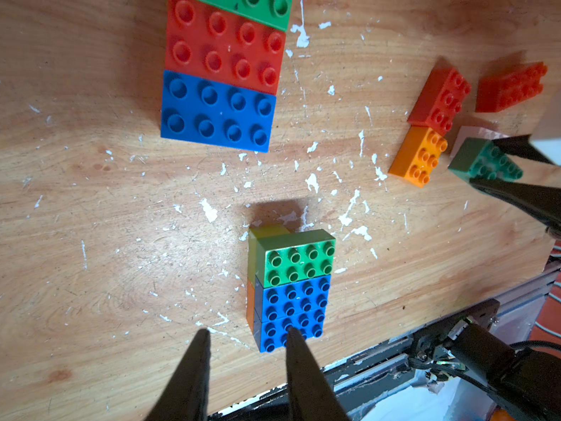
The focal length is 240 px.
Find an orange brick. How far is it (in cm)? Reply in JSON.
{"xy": [415, 161], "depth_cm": 22.8}
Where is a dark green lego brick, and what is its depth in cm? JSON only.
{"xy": [295, 258], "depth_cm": 18.5}
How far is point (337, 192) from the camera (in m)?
0.231
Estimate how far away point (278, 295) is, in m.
0.189
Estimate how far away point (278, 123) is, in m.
0.189
